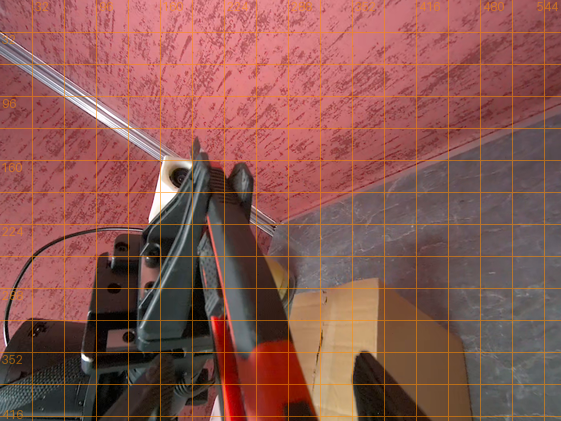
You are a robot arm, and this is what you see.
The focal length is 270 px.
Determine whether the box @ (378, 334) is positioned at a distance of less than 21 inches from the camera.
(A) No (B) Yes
(B) Yes

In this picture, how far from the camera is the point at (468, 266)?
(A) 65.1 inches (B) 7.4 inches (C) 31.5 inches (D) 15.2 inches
(D) 15.2 inches

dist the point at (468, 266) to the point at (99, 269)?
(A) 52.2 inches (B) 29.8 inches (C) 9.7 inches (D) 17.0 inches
(D) 17.0 inches

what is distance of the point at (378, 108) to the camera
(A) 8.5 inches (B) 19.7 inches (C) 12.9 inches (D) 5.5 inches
(B) 19.7 inches

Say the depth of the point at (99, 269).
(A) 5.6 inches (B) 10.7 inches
(A) 5.6 inches

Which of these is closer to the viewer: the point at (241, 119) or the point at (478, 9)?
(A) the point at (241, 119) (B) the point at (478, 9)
(B) the point at (478, 9)

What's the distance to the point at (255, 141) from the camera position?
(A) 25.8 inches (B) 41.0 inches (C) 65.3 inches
(A) 25.8 inches

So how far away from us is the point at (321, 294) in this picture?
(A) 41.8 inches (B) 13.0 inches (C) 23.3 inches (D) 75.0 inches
(B) 13.0 inches

